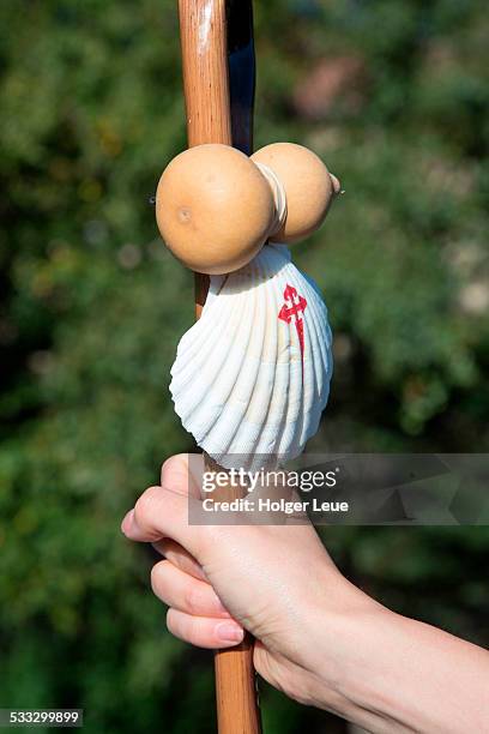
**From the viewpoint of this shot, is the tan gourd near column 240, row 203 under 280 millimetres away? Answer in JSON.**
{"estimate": false}

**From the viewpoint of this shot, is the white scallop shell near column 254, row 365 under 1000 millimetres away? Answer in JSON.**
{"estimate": true}

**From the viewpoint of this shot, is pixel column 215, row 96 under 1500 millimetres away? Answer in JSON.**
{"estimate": true}

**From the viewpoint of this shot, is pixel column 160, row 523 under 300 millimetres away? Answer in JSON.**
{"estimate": false}

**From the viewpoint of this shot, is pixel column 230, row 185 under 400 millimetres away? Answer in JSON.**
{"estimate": false}

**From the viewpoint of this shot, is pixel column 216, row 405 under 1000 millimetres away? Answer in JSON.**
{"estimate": true}

